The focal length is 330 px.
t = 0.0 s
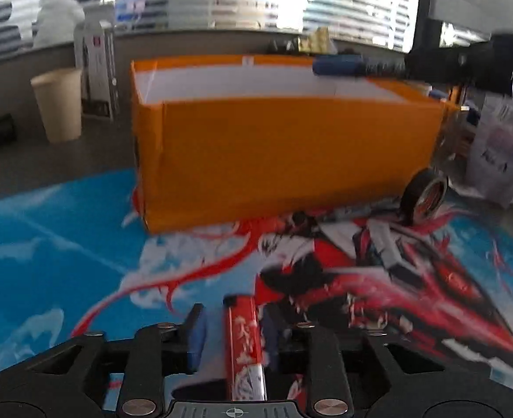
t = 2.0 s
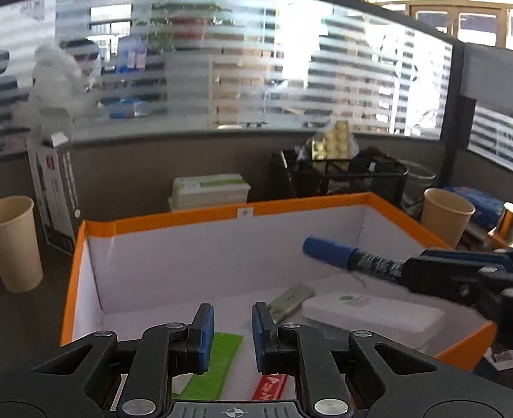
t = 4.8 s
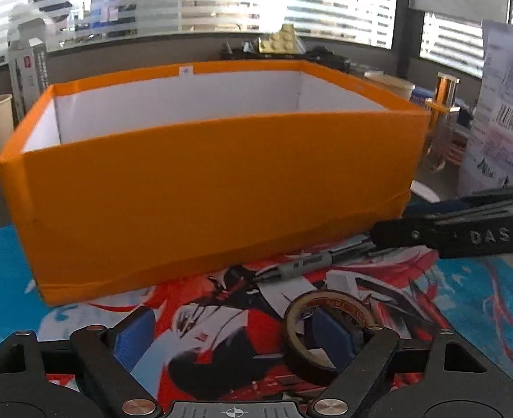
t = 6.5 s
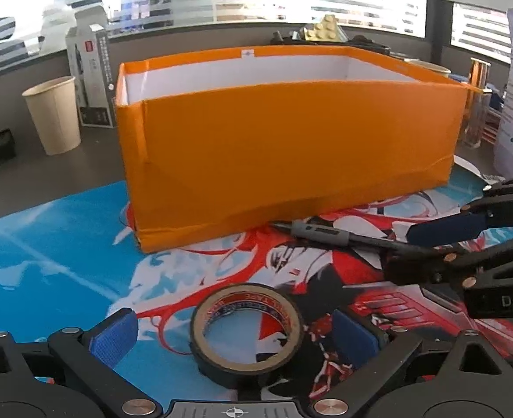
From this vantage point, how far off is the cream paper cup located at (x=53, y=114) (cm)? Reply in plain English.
Estimated at 34.3 cm.
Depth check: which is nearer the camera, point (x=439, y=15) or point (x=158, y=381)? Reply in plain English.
Point (x=158, y=381) is the nearer one.
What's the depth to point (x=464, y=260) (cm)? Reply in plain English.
Around 13.7 cm.
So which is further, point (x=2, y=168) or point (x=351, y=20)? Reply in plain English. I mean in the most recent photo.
It's point (x=351, y=20).
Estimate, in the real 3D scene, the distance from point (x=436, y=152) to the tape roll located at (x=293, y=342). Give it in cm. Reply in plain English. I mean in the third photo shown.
Estimated: 33.7 cm.
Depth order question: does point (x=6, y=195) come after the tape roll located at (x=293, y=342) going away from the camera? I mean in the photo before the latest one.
no
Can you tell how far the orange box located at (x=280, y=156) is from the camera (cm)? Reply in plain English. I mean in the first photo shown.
The depth is 24.1 cm.
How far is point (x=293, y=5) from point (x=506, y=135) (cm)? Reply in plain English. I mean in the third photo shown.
approx 40.4 cm
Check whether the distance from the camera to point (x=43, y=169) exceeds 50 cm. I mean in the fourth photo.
no
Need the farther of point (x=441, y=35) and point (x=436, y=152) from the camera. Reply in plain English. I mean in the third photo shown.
Probably point (x=441, y=35).
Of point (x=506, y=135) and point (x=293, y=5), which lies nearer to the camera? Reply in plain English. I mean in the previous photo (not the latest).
Point (x=506, y=135) is in front.
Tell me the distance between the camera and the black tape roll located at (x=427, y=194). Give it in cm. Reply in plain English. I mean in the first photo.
I'd estimate 27.1 cm.
